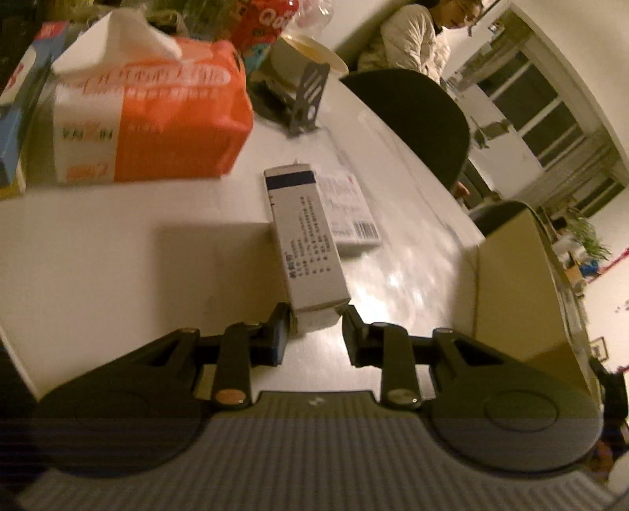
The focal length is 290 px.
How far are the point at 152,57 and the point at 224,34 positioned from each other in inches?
5.10

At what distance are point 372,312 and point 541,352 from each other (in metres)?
0.164

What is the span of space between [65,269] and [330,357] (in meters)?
0.166

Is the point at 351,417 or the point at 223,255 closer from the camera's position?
the point at 351,417

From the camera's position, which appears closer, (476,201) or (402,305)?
(402,305)

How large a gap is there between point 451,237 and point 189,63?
38.6cm

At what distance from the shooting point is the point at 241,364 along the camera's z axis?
0.075 m

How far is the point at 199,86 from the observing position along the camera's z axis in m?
0.139

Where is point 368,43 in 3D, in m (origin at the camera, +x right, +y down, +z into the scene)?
(0.206, -0.787, 0.943)

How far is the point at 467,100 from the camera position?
3.576 meters

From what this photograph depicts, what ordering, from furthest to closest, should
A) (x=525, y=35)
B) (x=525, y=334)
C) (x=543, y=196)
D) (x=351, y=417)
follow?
(x=543, y=196), (x=525, y=35), (x=525, y=334), (x=351, y=417)

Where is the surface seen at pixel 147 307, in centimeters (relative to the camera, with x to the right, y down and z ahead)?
(-8.6, 3.2, 13.0)

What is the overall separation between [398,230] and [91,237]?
0.285 metres

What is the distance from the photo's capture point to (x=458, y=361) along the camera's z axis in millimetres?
72

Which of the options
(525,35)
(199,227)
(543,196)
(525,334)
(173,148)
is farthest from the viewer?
(543,196)

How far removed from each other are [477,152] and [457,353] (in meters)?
4.513

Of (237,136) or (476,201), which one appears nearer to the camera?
(237,136)

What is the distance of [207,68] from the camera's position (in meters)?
0.141

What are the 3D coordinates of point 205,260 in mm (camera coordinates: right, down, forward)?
(-65, 10, 165)

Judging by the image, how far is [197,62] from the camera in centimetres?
13.8

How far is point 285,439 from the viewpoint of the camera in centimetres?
4.7

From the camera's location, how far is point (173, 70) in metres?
0.130

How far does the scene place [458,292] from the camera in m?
0.326
